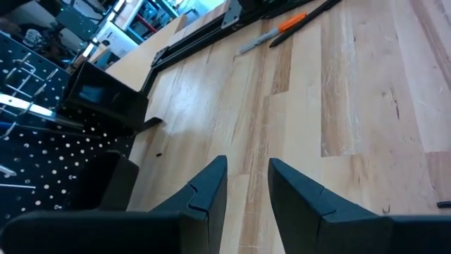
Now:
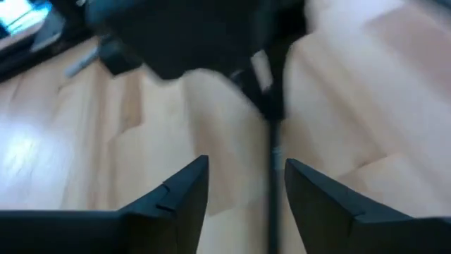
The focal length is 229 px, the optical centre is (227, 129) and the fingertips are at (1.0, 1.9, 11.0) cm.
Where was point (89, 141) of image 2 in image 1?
[251, 97]
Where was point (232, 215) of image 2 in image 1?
[339, 161]
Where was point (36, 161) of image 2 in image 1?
[218, 107]
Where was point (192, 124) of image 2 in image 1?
[323, 96]
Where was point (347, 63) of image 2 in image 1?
out of view
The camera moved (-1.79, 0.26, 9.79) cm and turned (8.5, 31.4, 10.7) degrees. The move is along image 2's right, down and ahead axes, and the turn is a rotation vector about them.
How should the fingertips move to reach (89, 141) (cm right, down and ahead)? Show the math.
In image 1: (251, 97)
Lens distortion: small, but the shift is too small to rely on once the turn is undone
Estimated depth ≈ 24.0 cm
Right of the camera = (x - centre x) * depth / focal length = (89 - 227) * 24.0 / 229 = -14.5 cm
Down from the camera = (y - centre y) * depth / focal length = (141 - 129) * 24.0 / 229 = 1.3 cm
From the fingertips = (right, down, depth) - fingertips = (-14.5, 1.3, 24.0) - (1.0, 1.9, 11.0) = (-15.5, -0.6, 13.0) cm
If I closed now, would that point be between the fingertips? no
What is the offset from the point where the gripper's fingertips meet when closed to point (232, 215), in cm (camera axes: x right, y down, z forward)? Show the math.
In image 1: (339, 161)
Lens distortion: small
With the camera's turn undone = (339, 161) rotated by (-8.5, -31.4, -10.7) degrees = (214, 183)
Parallax in y = 183 - 215 = -32 px
Pixels from centre = 183 - 129 = 54 px
Depth = (focal length * move down - pixels from centre * move ahead) / parallax = (229 * 0.26 - 54 * 9.79) / (-32) = (59.54 - 528.66) / (-32) = -469.12 / (-32) = 14.7 cm
Right of the camera = (x - centre x) * depth / focal length = (232 - 227) * 14.7 / 229 = 0.3 cm
Down from the camera = (y - centre y) * depth / focal length = (215 - 129) * 14.7 / 229 = 5.5 cm
From the fingertips = (right, down, depth) - fingertips = (0.3, 5.5, 14.7) - (1.0, 1.9, 11.0) = (-0.7, 3.6, 3.7) cm
If I closed now, would that point be between the fingertips? no
